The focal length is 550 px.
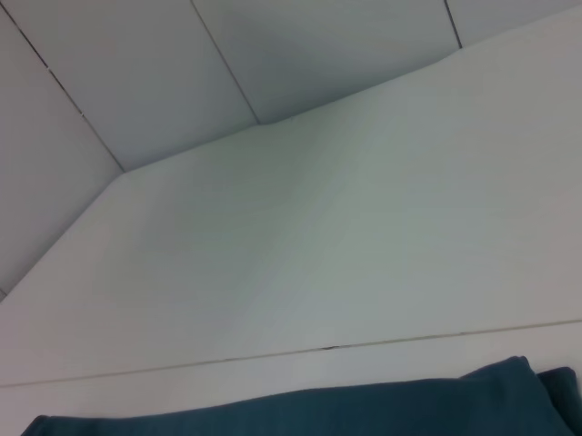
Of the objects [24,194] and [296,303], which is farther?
[24,194]

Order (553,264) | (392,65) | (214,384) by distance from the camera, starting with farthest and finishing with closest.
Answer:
(392,65)
(214,384)
(553,264)

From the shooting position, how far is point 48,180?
1.099m

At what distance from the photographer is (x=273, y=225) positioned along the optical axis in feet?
2.305

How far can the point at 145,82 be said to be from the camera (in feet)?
3.470

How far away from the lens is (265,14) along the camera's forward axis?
89.6 cm

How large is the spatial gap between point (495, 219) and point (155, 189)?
703 millimetres

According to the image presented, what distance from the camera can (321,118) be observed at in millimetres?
922

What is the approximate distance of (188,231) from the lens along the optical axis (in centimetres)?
81.8

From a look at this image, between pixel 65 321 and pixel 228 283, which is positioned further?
pixel 65 321

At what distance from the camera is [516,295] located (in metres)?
0.422

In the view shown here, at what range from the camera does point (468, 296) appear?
1.457 ft

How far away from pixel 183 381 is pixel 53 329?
330 millimetres

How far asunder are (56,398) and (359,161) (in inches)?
18.15

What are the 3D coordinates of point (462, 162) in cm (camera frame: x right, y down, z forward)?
(18.3, -6.5, 61.0)

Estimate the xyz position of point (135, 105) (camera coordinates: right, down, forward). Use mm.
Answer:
(-319, -229, 1103)

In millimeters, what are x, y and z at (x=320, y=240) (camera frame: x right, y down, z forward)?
(28, 22, 620)

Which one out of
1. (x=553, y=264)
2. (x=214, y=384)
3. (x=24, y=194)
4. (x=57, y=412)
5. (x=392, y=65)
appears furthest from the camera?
(x=24, y=194)

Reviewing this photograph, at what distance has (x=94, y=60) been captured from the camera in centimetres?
106.0

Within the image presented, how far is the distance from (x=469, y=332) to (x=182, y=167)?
769 millimetres

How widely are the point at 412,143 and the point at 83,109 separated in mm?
753

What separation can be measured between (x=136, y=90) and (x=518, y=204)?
80.4cm
